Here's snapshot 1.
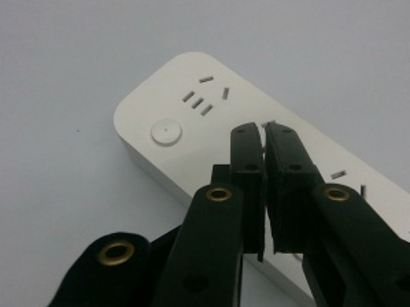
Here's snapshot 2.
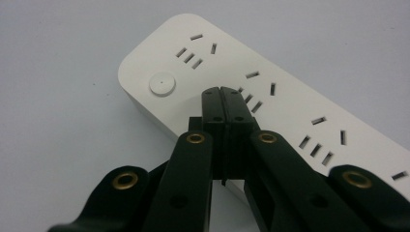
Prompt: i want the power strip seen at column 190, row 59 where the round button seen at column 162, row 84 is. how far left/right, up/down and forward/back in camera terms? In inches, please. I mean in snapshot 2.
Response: 0.6 inches to the left, then 0.6 inches down, then 0.3 inches back

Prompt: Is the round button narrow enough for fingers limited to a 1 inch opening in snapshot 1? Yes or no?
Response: Yes

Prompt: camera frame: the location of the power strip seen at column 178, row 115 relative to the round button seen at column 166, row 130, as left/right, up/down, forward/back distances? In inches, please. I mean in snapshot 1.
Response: 0.2 inches to the right, then 0.3 inches up, then 0.2 inches forward

